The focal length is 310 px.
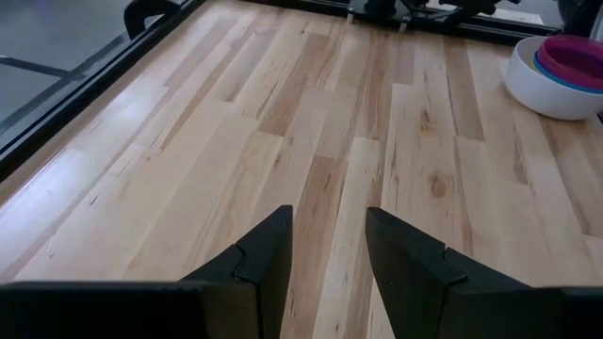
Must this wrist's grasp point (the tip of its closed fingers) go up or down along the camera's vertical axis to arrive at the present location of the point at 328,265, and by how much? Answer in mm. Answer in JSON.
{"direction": "down", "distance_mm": 69}

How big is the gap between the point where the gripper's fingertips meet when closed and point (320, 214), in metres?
0.22

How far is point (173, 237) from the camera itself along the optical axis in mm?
300

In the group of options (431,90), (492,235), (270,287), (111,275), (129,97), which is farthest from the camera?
(431,90)

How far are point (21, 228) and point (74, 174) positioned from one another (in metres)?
0.07

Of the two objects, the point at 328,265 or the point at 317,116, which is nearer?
the point at 328,265

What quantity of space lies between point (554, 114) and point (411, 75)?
216mm

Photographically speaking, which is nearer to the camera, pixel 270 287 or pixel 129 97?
pixel 270 287

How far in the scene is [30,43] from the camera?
202.3 cm

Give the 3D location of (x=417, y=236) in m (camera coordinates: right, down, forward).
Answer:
(0.030, 0.017, 0.080)

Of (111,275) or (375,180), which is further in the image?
(375,180)

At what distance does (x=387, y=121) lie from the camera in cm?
43.0

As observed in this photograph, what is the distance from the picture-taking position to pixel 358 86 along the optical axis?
1.576 ft

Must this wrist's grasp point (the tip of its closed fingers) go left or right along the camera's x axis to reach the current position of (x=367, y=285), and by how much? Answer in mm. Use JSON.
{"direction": "right", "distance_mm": 49}

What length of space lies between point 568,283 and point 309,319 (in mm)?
253

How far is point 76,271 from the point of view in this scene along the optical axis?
27.3 cm

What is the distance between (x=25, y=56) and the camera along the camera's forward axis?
193.4 cm

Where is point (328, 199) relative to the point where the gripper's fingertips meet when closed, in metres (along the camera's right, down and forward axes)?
(0.017, 0.010, 0.231)

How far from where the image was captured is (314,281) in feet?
0.92

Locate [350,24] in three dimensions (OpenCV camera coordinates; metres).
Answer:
(0.096, -0.301, 0.616)

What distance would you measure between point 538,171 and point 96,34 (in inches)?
105.42

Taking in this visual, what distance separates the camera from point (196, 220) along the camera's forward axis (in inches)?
12.35

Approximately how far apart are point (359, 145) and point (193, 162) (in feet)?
0.68

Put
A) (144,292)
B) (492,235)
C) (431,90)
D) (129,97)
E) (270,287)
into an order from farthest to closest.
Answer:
(431,90), (129,97), (492,235), (270,287), (144,292)

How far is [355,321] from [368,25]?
56.4cm

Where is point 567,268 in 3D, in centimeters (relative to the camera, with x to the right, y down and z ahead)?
(26.3, 9.5, 30.1)

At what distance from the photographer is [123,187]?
33.4 centimetres
